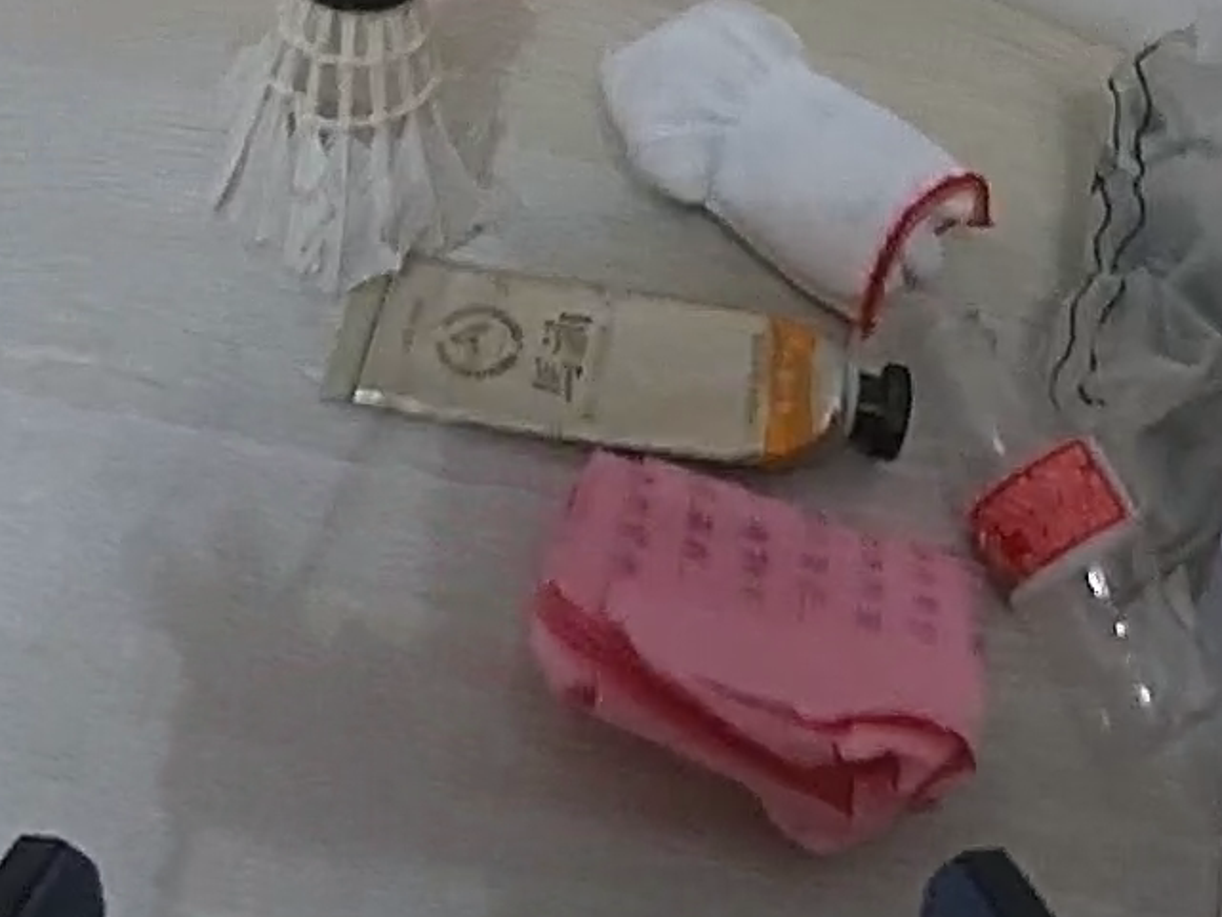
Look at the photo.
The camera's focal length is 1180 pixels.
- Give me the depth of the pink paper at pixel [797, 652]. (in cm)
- 19.0 cm
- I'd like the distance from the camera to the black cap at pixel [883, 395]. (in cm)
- 22.0 cm
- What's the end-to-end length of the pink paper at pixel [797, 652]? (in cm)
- 7.8 cm
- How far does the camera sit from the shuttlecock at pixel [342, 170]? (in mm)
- 220 mm
